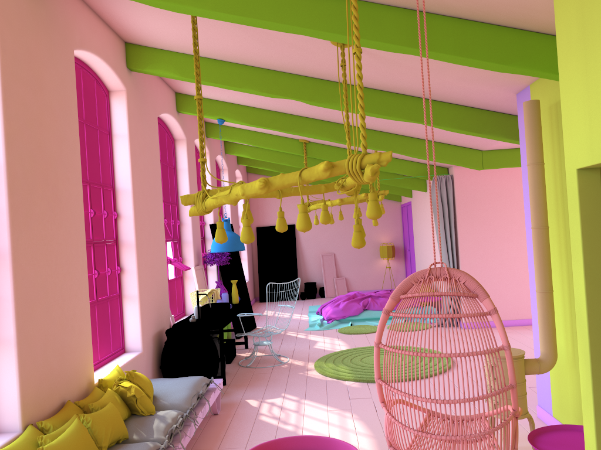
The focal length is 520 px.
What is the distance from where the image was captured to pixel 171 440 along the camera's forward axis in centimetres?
401

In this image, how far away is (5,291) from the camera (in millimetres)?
3385

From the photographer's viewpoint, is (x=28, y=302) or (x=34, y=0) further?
(x=34, y=0)

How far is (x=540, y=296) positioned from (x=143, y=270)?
4072 millimetres

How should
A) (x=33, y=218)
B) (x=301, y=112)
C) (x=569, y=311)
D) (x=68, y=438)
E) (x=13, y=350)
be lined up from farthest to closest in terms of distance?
(x=301, y=112) → (x=569, y=311) → (x=33, y=218) → (x=13, y=350) → (x=68, y=438)

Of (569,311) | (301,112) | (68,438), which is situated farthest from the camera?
(301,112)

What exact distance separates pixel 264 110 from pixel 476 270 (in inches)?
186

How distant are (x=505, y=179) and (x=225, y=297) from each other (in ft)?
17.5

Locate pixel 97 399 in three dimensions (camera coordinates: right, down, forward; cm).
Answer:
(-159, 132, 407)

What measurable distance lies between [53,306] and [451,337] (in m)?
6.62

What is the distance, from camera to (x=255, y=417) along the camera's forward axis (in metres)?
5.42

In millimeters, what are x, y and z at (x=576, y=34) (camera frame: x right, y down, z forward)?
(1369, -976, 2586)

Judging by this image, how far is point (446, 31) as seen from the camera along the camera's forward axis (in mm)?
3632

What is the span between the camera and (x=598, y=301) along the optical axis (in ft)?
8.73

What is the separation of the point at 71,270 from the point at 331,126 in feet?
15.1

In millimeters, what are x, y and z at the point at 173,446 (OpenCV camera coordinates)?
(-952, 1615, 3901)

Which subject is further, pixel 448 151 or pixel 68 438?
pixel 448 151

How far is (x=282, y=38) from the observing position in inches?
185

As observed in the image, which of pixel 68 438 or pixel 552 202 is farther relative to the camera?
pixel 552 202

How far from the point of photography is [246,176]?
15.2 metres

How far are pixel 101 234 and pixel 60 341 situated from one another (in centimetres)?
162

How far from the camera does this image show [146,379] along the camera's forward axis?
15.1ft

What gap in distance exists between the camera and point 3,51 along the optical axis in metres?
3.43
